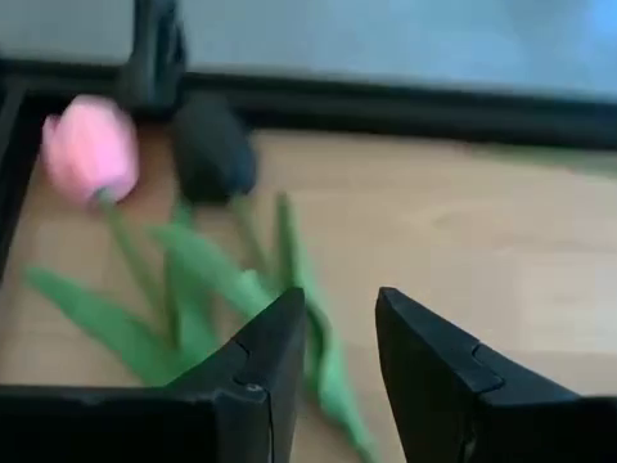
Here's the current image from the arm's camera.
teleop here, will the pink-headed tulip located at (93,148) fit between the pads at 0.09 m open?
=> Yes
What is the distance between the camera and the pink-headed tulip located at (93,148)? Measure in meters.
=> Approx. 0.183 m
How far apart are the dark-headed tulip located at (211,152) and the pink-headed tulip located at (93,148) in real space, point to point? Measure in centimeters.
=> Approx. 5.2 cm
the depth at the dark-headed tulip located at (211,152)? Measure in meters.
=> Approx. 0.187 m
